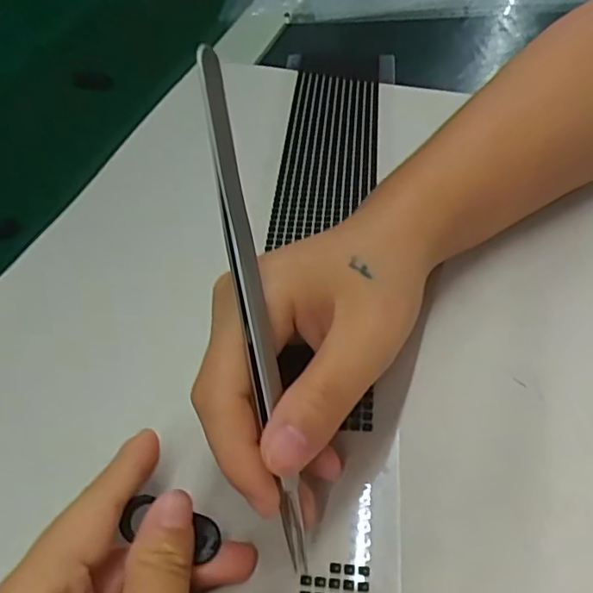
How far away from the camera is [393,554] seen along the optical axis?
7.11 inches

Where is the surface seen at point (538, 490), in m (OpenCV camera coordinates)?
(0.082, 0.066, 0.191)

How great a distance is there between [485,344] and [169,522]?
0.14m

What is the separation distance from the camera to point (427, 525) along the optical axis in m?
0.19

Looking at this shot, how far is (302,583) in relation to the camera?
178 mm

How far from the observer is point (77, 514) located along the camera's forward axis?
0.521 ft

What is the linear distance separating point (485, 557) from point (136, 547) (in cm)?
10.8

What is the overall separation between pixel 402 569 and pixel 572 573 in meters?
0.05

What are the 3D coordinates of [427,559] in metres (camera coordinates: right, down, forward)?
(0.042, 0.084, 0.180)

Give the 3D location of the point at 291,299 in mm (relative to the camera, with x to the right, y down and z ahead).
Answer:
(-1, 1, 170)

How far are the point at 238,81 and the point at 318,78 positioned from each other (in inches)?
2.60

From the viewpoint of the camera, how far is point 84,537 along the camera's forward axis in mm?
153

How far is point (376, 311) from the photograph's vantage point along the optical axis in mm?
175

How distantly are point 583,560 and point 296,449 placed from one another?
0.332 feet

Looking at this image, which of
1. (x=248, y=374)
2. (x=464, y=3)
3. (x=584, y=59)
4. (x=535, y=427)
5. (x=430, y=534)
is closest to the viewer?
(x=248, y=374)

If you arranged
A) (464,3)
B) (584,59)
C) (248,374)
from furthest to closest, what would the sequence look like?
(464,3)
(584,59)
(248,374)

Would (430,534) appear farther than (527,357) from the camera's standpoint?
No

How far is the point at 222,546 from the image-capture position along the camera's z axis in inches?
7.05

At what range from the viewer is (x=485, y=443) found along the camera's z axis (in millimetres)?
203

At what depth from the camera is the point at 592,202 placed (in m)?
0.27

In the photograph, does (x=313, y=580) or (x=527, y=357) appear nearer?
(x=313, y=580)

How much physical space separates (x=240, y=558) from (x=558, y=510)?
0.11 meters

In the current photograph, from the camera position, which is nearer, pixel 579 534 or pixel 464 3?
pixel 579 534
